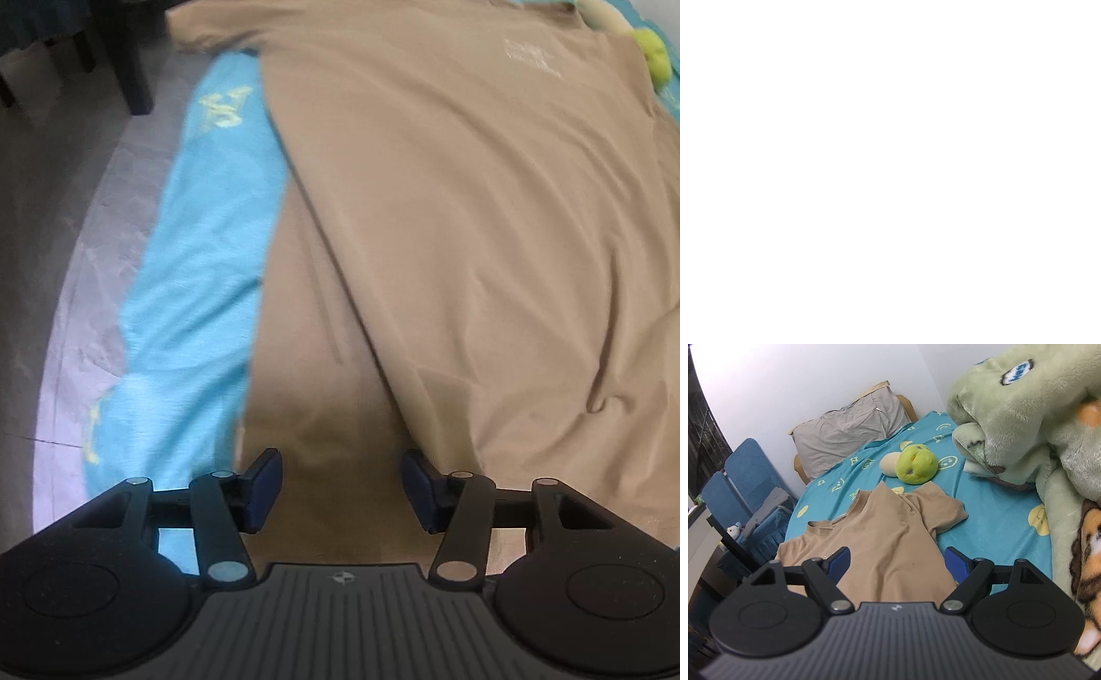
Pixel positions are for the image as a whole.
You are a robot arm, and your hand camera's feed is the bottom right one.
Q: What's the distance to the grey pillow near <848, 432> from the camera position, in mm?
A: 981
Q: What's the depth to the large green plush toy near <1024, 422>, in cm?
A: 17.5
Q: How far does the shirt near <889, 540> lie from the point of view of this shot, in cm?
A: 36.1
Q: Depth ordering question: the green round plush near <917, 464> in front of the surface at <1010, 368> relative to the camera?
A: No.
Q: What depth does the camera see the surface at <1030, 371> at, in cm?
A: 14.2
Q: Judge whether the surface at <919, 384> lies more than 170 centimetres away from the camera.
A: No.
